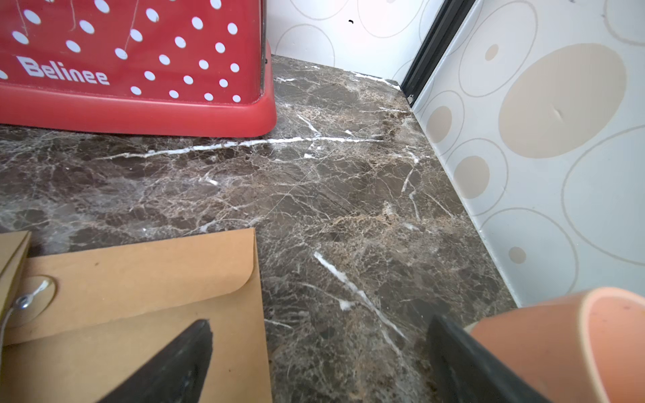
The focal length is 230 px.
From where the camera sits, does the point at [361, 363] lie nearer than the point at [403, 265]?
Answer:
Yep
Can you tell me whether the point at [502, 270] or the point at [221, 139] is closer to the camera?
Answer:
The point at [221, 139]
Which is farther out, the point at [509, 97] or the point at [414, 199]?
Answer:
The point at [509, 97]
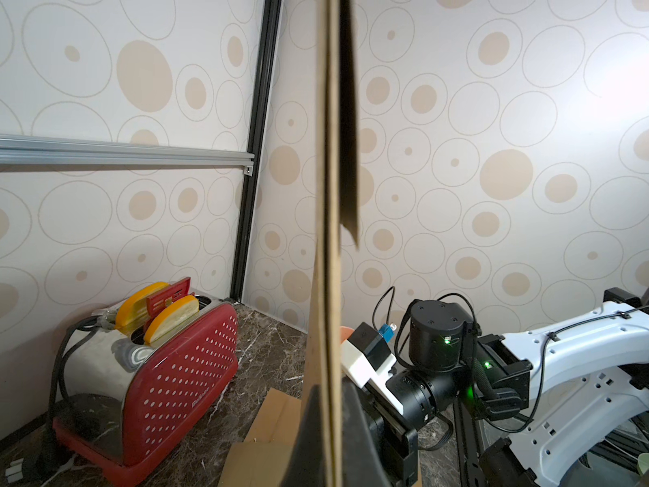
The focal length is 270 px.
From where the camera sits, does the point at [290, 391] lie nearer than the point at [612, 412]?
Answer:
Nope
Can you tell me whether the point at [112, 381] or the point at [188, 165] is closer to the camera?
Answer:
The point at [112, 381]
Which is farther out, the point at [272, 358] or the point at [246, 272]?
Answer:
The point at [246, 272]
